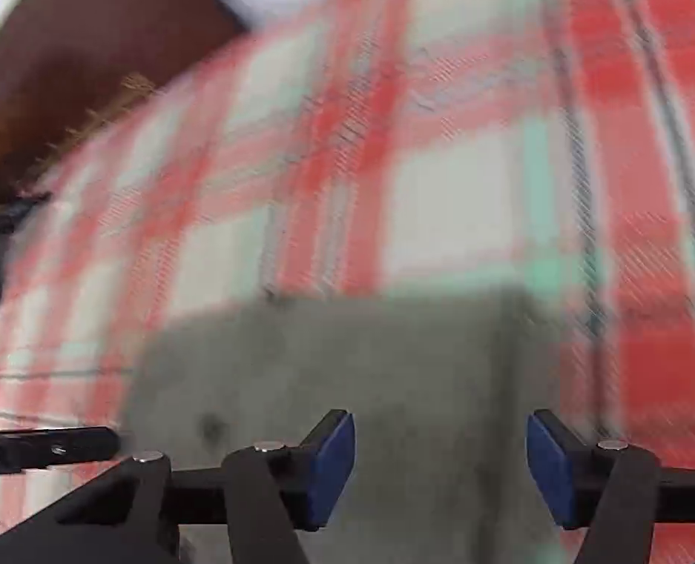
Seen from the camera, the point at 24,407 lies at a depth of 21.6 in.
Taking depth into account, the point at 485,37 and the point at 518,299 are 7.6 in apart.
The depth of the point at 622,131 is 9.7 in.
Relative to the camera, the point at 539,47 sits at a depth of 11.9 in.
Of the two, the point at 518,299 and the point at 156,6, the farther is the point at 156,6.
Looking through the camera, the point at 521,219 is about 10.3 in away.
